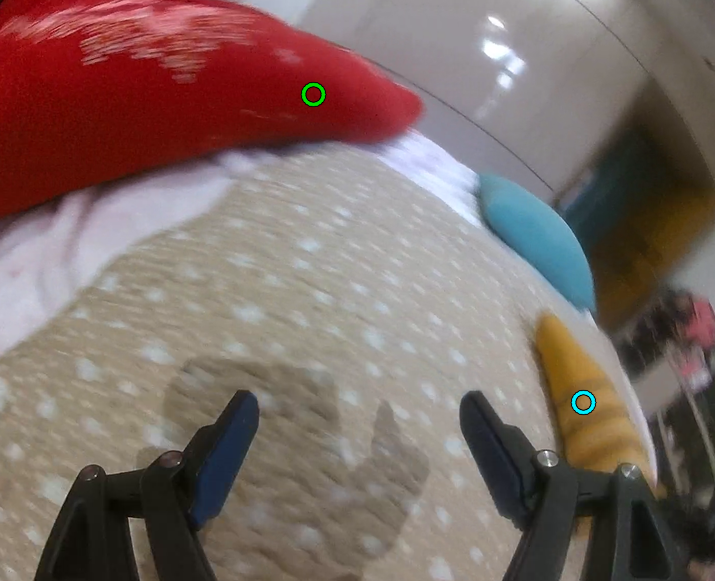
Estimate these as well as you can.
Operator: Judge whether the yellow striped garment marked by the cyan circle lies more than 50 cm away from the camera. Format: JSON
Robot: {"value": false}
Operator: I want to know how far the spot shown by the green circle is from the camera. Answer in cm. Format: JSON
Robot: {"value_cm": 33.9}
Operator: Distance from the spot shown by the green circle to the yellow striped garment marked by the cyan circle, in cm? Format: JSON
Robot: {"value_cm": 47.1}
